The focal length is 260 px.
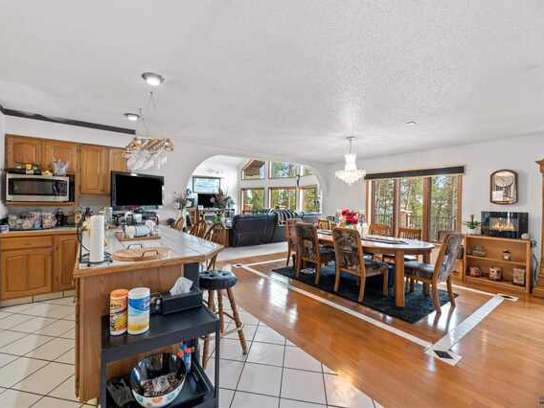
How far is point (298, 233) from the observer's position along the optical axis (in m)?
4.20

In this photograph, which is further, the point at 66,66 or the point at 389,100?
the point at 389,100

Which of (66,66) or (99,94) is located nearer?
(66,66)

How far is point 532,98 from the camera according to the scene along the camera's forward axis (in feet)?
8.89

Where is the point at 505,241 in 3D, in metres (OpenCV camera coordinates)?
(3.68, 0.60, 4.30)

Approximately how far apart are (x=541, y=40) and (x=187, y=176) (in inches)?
183

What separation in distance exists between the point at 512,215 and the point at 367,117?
298cm

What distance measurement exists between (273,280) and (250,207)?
8.58 meters

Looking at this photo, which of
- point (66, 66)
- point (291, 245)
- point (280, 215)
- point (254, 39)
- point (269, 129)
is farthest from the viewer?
point (280, 215)

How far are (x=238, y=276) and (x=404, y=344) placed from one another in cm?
263

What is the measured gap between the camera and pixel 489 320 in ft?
9.83

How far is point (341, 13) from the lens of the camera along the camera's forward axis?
4.87 feet

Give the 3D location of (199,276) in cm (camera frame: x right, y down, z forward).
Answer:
(-58, 57, 202)

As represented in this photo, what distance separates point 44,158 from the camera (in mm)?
3253

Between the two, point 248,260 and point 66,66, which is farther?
point 248,260

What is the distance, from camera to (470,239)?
450cm

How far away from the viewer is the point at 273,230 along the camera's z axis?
733 centimetres

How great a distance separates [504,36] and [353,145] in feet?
10.7

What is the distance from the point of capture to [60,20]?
4.92 ft

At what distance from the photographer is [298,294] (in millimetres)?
3579

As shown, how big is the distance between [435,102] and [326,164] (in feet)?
15.0

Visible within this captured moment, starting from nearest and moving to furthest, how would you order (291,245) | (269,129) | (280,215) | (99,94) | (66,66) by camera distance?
(66,66) < (99,94) < (269,129) < (291,245) < (280,215)

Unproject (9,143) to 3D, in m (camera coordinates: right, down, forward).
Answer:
(-3.28, -0.76, 3.04)
